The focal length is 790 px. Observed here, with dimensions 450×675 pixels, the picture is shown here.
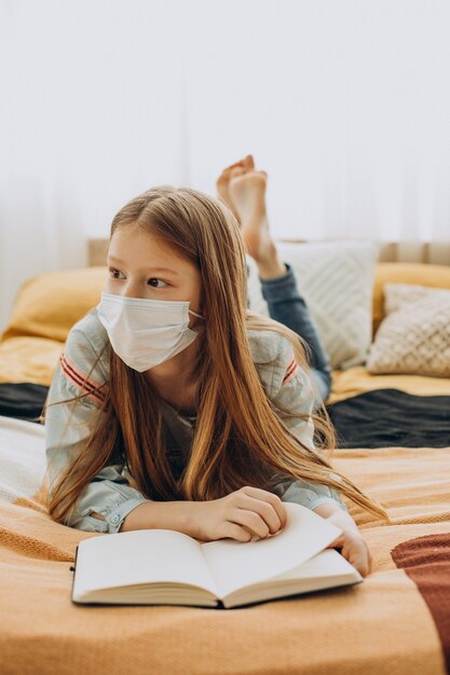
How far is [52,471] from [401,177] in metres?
1.95

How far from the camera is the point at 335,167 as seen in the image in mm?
2754

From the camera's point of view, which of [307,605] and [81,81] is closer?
[307,605]

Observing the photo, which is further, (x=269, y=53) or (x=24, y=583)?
(x=269, y=53)

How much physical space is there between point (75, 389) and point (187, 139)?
184 cm

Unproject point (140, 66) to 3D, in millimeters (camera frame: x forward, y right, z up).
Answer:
(2799, -300, 967)

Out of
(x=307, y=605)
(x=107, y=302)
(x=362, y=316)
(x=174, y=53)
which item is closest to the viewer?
(x=307, y=605)

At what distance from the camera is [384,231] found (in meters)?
2.79

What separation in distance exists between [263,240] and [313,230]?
998mm

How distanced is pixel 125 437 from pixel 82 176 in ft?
6.32

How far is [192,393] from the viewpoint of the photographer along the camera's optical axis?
1229mm

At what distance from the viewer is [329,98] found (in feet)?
8.93

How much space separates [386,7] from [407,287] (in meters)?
0.97

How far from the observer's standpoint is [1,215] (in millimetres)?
2920

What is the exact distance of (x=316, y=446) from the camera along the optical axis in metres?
1.37

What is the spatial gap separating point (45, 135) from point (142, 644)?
8.03 ft

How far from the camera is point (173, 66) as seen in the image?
2.79m

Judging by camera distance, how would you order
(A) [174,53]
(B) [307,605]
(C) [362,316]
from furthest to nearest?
(A) [174,53], (C) [362,316], (B) [307,605]

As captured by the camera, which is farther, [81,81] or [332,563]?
[81,81]

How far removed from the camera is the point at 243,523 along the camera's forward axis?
93 centimetres

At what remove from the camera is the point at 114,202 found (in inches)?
114

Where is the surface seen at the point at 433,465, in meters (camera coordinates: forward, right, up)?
(1.41, 0.37, -0.23)

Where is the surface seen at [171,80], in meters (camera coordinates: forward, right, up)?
(2.79, -0.19, 0.92)
